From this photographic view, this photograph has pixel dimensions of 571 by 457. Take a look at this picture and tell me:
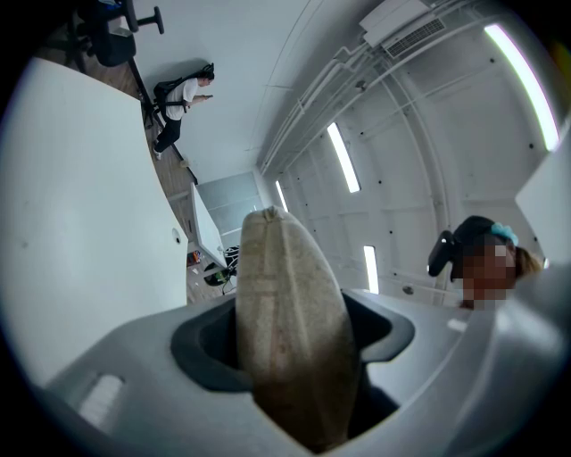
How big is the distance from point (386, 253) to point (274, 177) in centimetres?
472.4

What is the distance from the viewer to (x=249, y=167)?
487.6cm

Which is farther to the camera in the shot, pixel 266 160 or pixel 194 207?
pixel 266 160

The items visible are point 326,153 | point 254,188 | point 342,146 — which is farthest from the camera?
point 254,188

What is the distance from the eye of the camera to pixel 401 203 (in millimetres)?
1972

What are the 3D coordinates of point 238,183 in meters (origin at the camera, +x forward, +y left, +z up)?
(4.735, 1.999, 1.609)

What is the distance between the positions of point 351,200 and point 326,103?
217.1 centimetres

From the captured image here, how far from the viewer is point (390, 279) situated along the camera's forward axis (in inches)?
97.86

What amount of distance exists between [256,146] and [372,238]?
4120 millimetres

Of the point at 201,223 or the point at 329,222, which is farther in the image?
the point at 329,222

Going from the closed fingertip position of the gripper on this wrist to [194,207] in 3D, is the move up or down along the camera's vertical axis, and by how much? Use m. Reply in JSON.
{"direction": "up", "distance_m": 0.186}

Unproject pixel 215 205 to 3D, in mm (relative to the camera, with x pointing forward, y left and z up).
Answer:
(4347, 2697, 720)

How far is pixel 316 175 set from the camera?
3816 mm

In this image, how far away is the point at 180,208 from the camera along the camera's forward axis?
213.3cm

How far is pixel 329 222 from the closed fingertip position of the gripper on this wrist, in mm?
4048

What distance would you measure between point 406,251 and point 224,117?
176.10 inches

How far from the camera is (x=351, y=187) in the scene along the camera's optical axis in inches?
76.13

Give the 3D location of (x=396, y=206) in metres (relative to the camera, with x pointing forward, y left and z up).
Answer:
(2.055, -1.892, 0.351)

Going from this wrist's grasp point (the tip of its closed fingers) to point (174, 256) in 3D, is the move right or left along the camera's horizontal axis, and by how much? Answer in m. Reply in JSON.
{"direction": "left", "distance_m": 0.392}

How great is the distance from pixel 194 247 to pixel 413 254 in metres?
3.163

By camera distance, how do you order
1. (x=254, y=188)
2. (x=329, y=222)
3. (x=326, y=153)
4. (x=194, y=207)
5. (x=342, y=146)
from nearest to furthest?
(x=194, y=207) < (x=342, y=146) < (x=326, y=153) < (x=329, y=222) < (x=254, y=188)

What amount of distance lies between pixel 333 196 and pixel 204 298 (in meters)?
3.675

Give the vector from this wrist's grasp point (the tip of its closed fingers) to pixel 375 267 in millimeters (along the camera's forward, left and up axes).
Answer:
(1802, -1334, -613)

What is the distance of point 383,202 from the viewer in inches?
89.96

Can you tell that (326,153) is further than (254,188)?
No

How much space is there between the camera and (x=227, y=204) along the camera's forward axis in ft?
14.790

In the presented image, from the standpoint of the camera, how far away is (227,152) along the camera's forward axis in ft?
11.015
